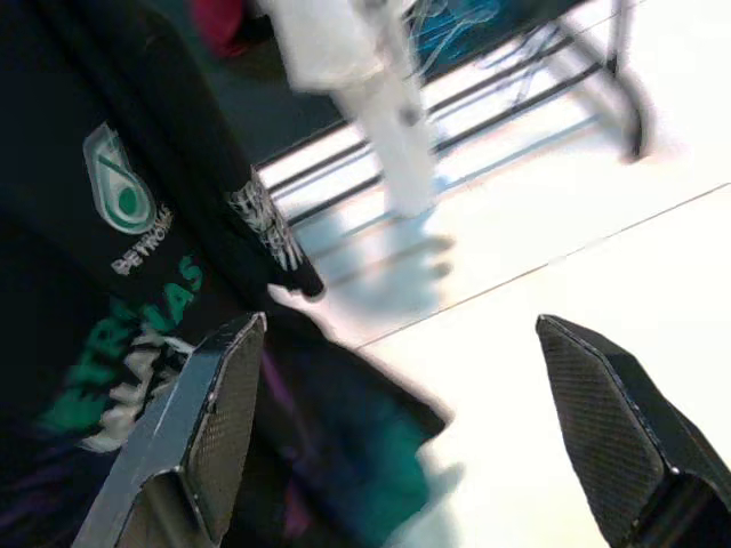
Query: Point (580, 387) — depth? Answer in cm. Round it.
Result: 9 centimetres.
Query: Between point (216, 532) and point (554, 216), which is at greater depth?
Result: Point (554, 216).
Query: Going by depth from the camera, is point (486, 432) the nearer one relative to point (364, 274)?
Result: Yep.
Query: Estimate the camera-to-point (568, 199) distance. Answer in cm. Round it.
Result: 88 centimetres.
